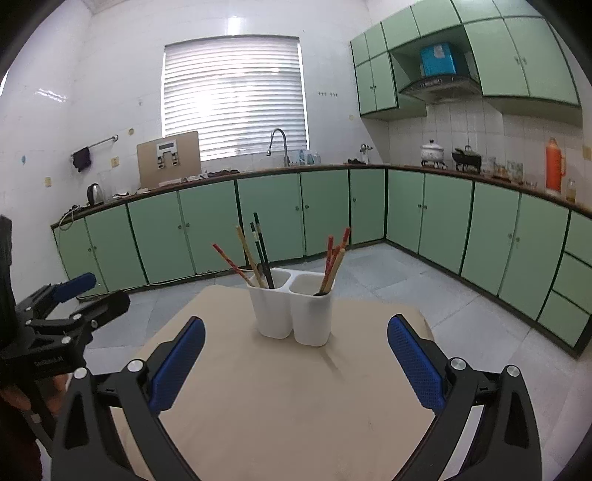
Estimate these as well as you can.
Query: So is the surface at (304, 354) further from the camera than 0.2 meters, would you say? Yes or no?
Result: yes
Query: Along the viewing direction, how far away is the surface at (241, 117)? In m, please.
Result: 1.86 meters
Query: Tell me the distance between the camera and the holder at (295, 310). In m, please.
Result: 0.38 meters
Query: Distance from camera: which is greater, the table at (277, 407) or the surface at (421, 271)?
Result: the surface at (421, 271)
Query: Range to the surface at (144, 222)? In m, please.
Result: 1.42 meters
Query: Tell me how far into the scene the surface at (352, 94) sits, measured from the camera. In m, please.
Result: 2.10 meters
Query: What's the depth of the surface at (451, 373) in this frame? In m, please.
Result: 0.06 meters
